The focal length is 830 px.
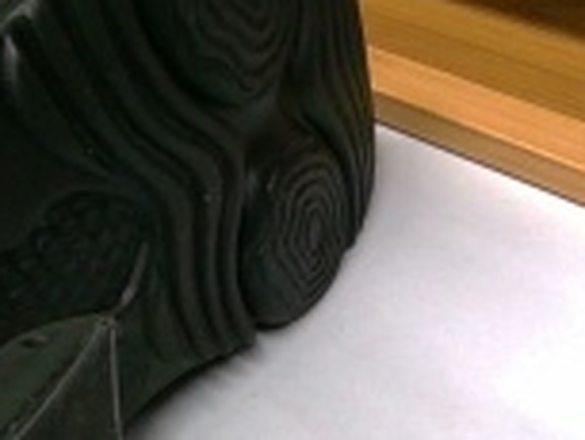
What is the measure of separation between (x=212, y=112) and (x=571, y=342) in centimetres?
8.7

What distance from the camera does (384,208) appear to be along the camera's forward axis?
207 millimetres

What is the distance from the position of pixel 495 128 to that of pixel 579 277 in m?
0.05

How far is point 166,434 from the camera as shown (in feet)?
0.51

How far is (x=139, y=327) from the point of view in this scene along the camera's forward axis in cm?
14.5

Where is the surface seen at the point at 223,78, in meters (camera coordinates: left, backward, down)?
(0.011, -0.144, -0.024)

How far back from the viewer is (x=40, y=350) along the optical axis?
86 mm

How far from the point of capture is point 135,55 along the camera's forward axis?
13.2cm

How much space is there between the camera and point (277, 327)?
17.7 centimetres

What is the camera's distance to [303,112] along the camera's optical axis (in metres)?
0.17

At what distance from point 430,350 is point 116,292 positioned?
0.219 feet

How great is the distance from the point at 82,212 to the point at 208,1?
0.04 metres

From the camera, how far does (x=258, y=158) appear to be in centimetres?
15.7

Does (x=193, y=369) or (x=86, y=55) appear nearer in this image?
(x=86, y=55)

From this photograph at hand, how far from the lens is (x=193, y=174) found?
5.71 inches

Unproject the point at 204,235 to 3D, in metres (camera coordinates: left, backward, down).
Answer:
(0.016, -0.150, 0.003)

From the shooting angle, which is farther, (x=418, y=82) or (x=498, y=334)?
(x=418, y=82)

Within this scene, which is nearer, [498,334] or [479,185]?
[498,334]

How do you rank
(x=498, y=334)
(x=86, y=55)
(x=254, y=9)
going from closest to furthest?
(x=86, y=55) < (x=254, y=9) < (x=498, y=334)

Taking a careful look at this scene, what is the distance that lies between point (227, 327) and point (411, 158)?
8.5 centimetres

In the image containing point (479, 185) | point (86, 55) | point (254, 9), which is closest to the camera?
point (86, 55)

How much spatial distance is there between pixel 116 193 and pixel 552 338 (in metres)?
0.09

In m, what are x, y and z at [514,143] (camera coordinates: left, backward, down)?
(-0.056, -0.209, -0.019)
